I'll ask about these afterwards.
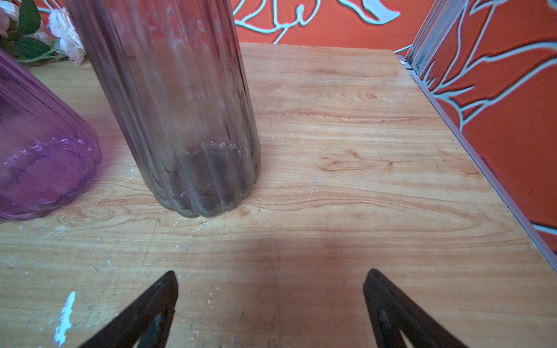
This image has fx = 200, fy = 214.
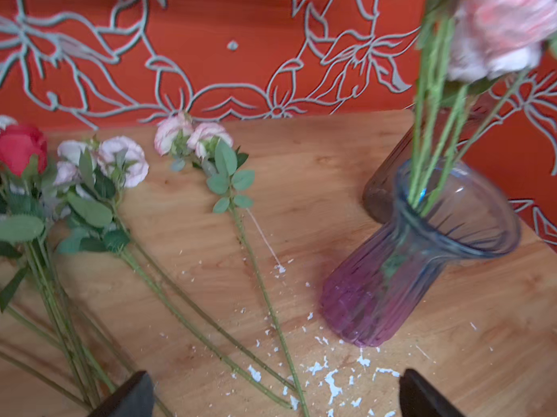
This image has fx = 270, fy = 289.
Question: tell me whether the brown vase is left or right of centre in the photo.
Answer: right

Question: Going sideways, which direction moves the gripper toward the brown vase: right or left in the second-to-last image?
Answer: left

